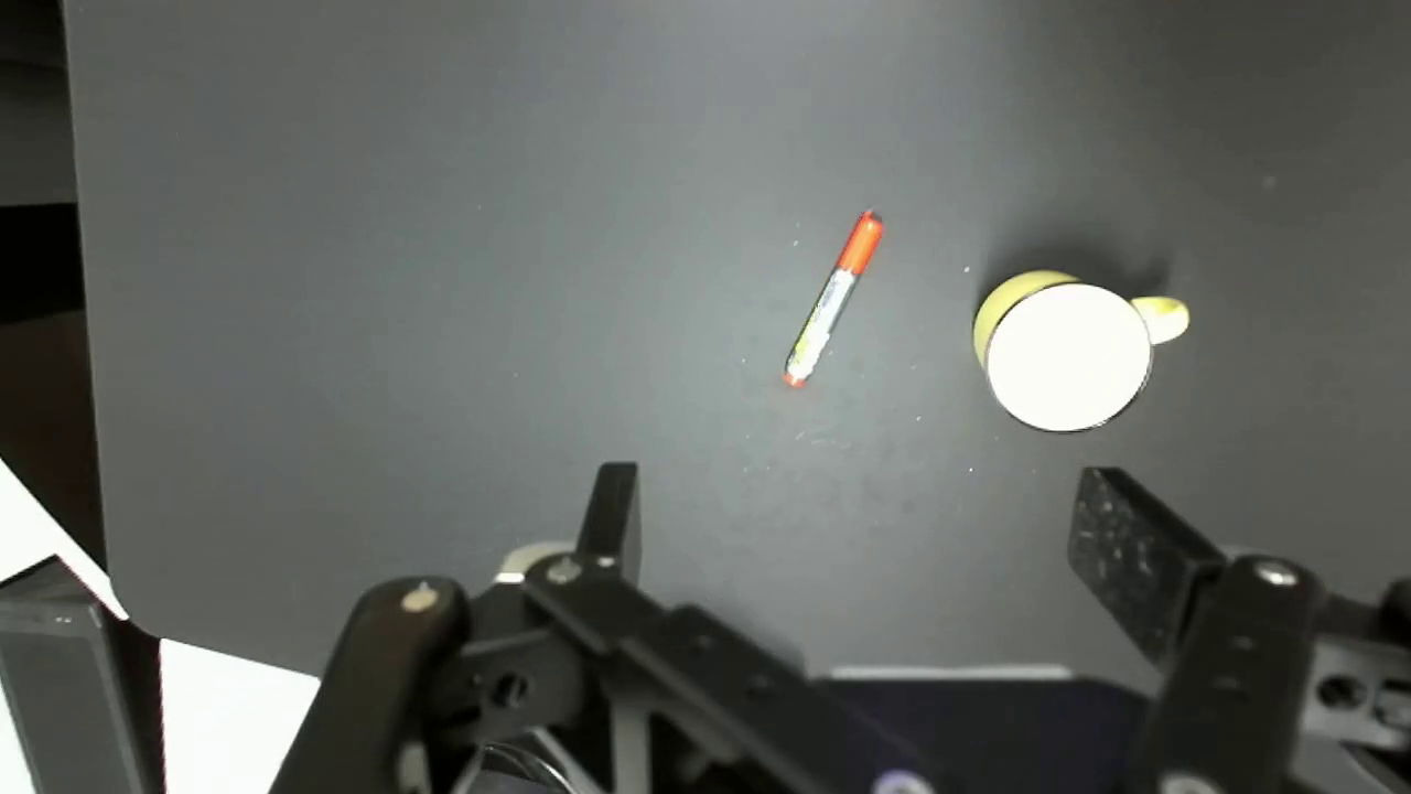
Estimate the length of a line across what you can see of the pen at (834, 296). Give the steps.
Physical span ~ 13.6 cm
Endpoints: (789, 384), (876, 216)
Span in the image = sqrt((876 - 789)**2 + (384 - 216)**2) = 189 px
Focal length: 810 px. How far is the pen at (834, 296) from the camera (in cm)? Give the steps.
Distance = focal length * physical span / span in the image = 810 * 13.6 / 189 = 58.3 cm
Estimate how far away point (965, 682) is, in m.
0.096
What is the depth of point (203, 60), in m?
0.607
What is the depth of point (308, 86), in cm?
60.2
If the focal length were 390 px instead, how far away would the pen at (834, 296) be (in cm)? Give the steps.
Distance = focal length * physical span / span in the image = 390 * 13.6 / 189 = 28.1 cm
